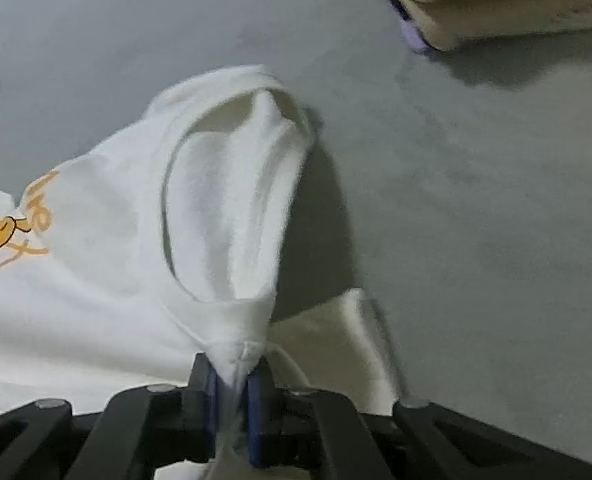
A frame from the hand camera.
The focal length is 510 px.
Am I right that pixel (117, 14) is closer to the camera than pixel (81, 288), or not? Return a boolean. False
I'd like the distance from the camera to pixel (472, 266). Give it in cm. Roughly is fine. Tell me briefly. Measured from the camera, pixel (472, 266) is 19 centimetres away.
what's the real distance pixel (198, 278) to pixel (81, 288)
Give it in cm. Roughly is fine. Tell me briefly. The estimated distance from pixel (81, 288) to pixel (198, 278) is 6 centimetres.
Is pixel (250, 96) further away from the camera than pixel (163, 72)? Return a boolean. False
Find the distance between pixel (198, 278) and the camera. Give it in cm. Roughly is fine. Tell me briefly. The picture puts pixel (198, 278) at a depth of 15 centimetres.
